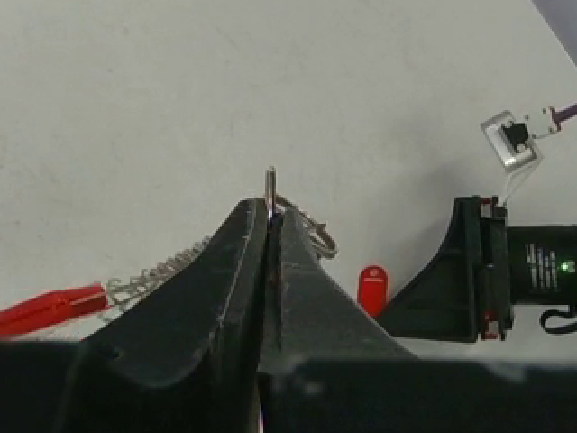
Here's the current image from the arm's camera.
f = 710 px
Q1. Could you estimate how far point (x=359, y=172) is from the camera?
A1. 23.7 in

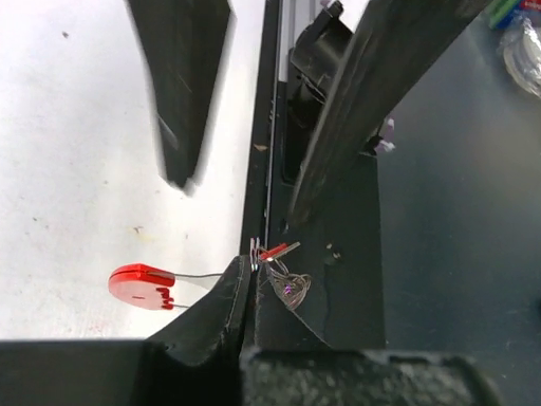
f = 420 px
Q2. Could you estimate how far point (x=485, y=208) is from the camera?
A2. 21.5 in

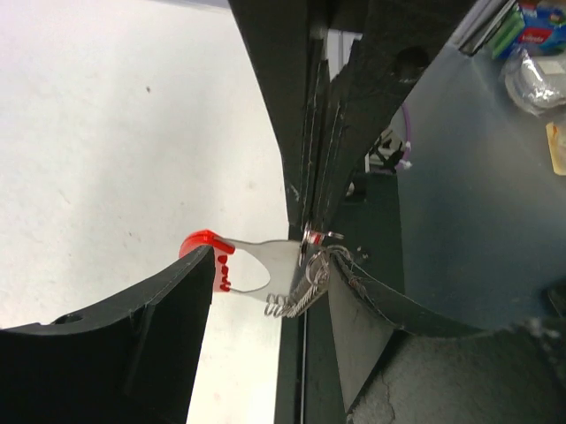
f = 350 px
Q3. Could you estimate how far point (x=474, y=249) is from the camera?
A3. 20.3 in

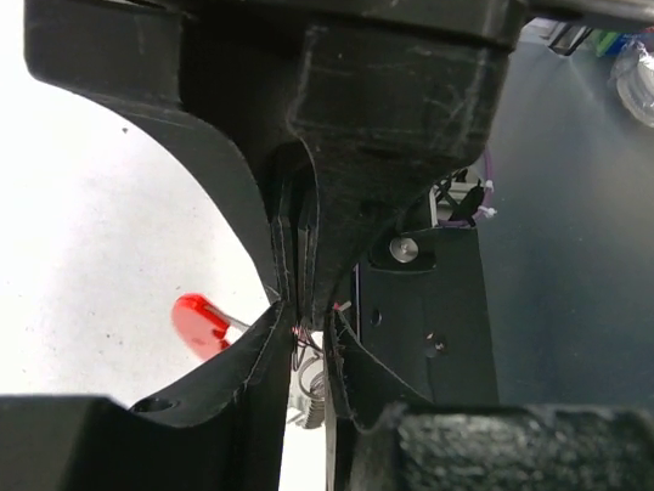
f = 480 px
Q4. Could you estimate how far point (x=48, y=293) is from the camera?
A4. 17.2 in

